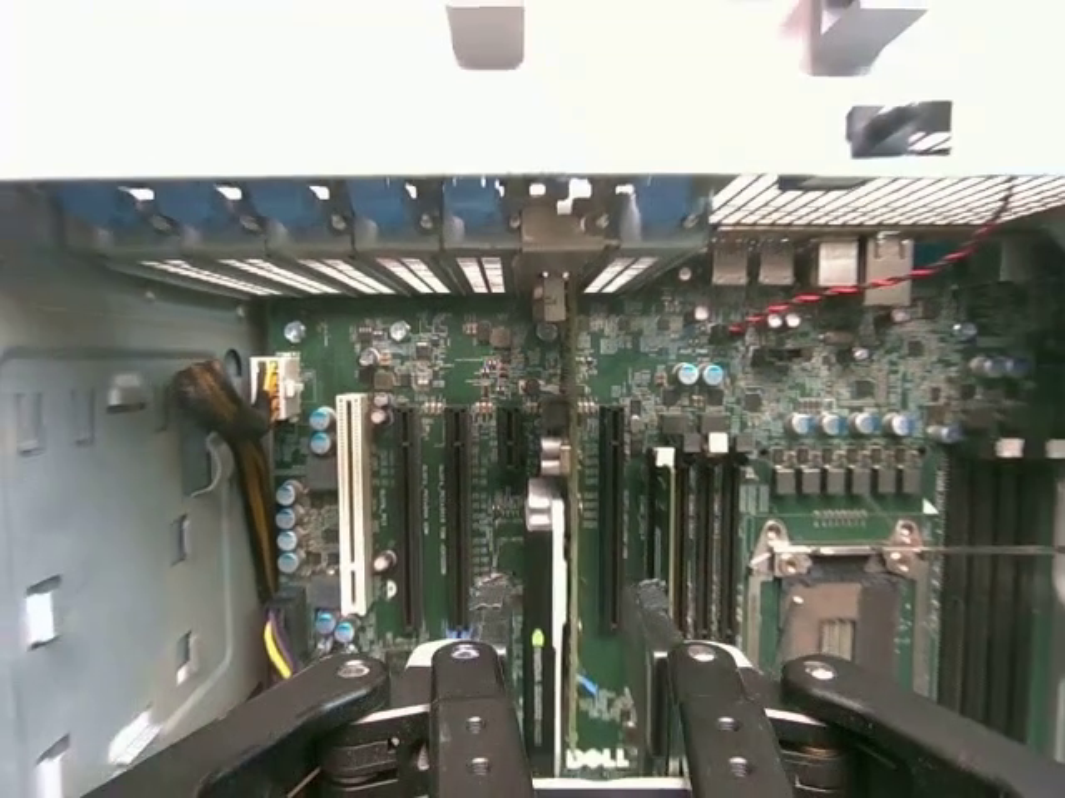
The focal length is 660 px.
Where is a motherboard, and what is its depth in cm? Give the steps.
Location: (496, 461)
Edges: (281, 559), (1036, 460)
Span in the image = √((1036 − 281)² + (559 − 460)²) = 761 px
Physical span ≈ 30.8 cm
Depth = focal length × physical span ÷ span in the image = 660 × 30.8 ÷ 761 = 26.7 cm
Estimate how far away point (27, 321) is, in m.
0.141
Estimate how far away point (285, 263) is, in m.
0.171
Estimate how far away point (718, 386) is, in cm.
26.3
